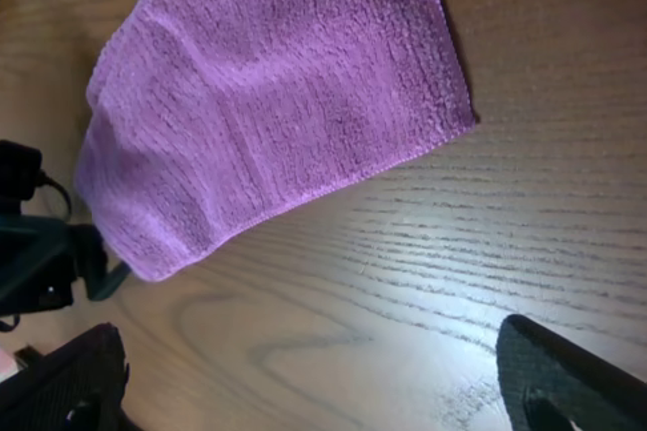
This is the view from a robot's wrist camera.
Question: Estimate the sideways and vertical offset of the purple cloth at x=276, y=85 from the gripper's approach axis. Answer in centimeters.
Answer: Left 1.4 cm and up 2.9 cm

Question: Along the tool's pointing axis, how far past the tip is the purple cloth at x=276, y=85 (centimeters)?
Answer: About 15.7 cm

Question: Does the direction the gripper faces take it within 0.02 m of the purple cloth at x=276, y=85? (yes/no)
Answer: No

